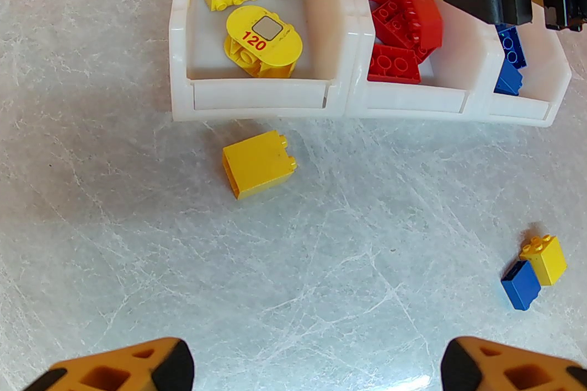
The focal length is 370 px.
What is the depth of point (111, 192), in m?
0.24
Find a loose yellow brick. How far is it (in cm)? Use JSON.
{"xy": [260, 164], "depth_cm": 24.0}
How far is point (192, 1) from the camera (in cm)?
22.6
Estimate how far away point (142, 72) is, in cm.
26.6
